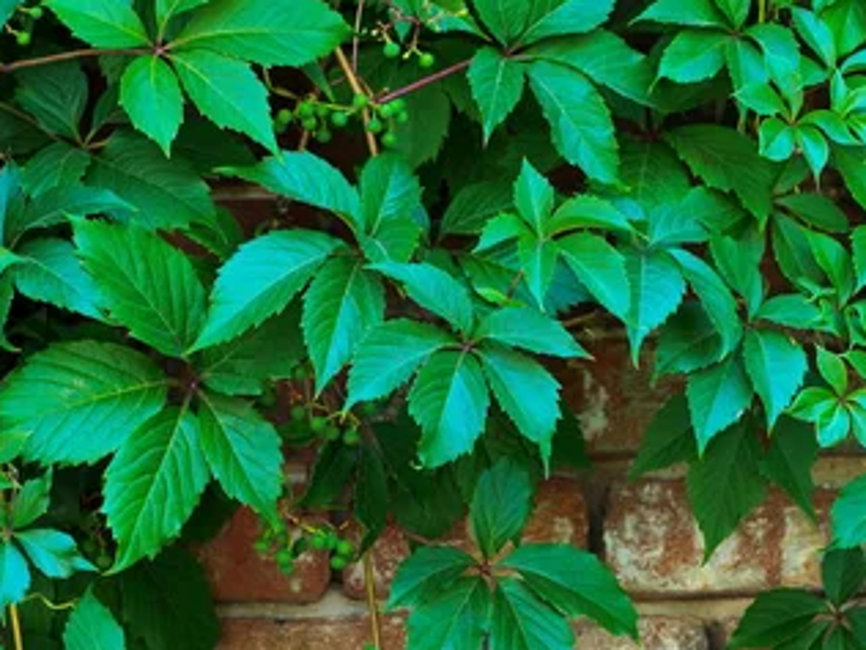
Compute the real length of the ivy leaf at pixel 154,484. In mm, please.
My estimate is 107 mm.
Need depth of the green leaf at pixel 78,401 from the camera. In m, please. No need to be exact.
The green leaf at pixel 78,401 sits about 2.02 m away.
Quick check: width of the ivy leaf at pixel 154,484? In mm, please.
59 mm
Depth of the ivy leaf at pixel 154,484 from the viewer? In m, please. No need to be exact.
The depth is 2.00 m.
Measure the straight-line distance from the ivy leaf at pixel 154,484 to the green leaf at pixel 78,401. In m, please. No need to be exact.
It comes to 0.08 m.
